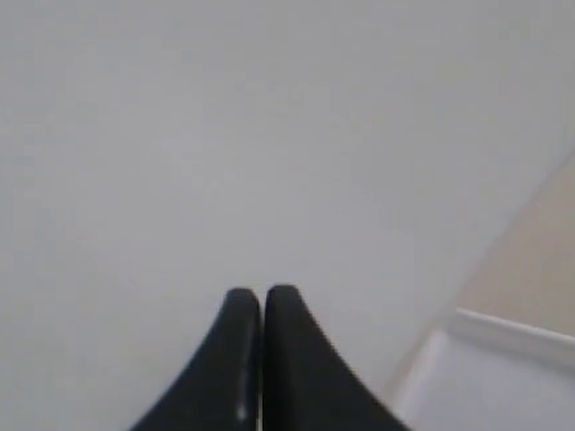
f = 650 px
Please report the distance between the lens and the spot at x=420, y=396. Give it in cm. Tell me briefly. -> The z-distance from the camera to the spot at x=420, y=396 is 65.6 centimeters.
How far is the spot at x=92, y=407 from where the picture was taken? Give it in cm. Tell me briefly. -> In this image, the depth of the spot at x=92, y=407 is roughly 64.9 centimeters.
Range to the spot at x=516, y=132? Give it in cm. Tell me briefly. -> The estimated depth of the spot at x=516, y=132 from the camera is 65.6 centimeters.
Does the spot at x=387, y=42 lie beyond 100 centimeters of the camera? Answer yes or no. -> No.
What distance separates the spot at x=346, y=218 from the camera? Give it in cm. Tell me briefly. -> Measured from the camera, the spot at x=346, y=218 is 66.8 centimeters away.
What's the distance between the spot at x=365, y=114 and the spot at x=516, y=132? Give it in cm. Tell me briefly. -> The 3D distance between the spot at x=365, y=114 and the spot at x=516, y=132 comes to 15.2 centimeters.
